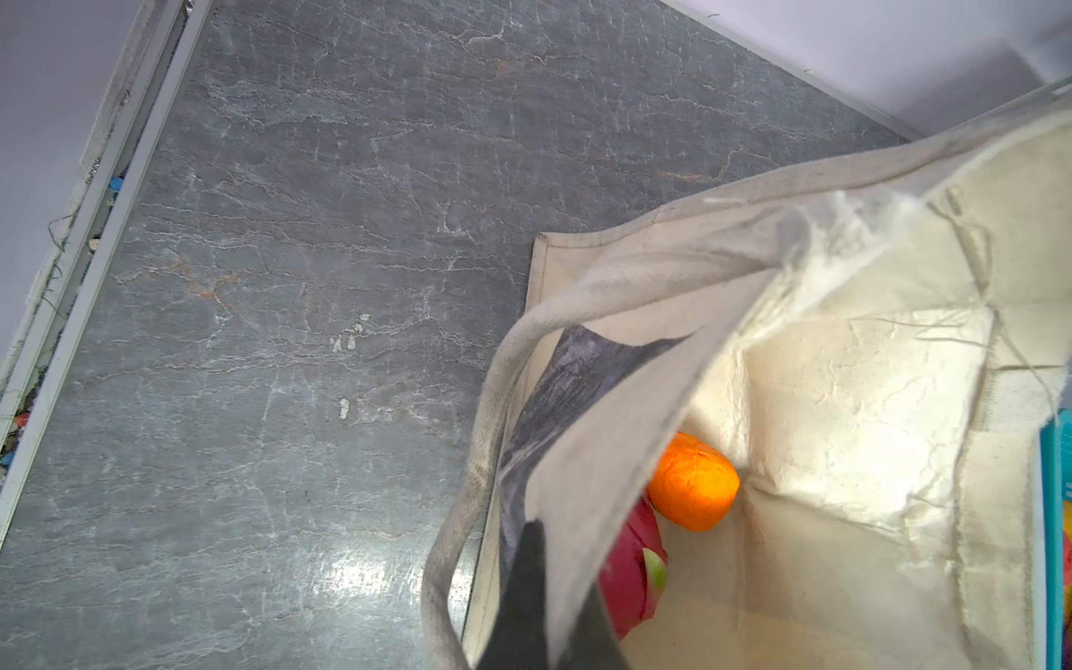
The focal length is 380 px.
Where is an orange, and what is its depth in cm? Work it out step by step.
Pixel: (694, 484)
Opposite edges: (673, 521), (714, 449)
Span in the image = √((714 − 673)² + (521 − 449)²) = 83 px
Real span ≈ 5.7 cm
Distance from the camera = focal length × real span ÷ span in the image = 380 × 5.7 ÷ 83 = 26.1 cm
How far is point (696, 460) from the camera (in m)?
0.269
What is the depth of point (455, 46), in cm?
35.2
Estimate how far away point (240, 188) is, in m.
0.289
